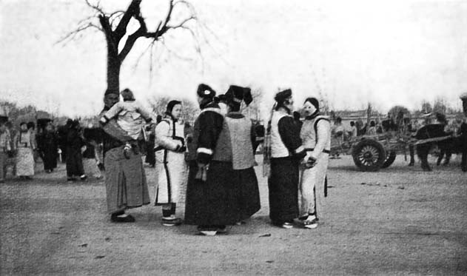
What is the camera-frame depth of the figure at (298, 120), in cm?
1034.4
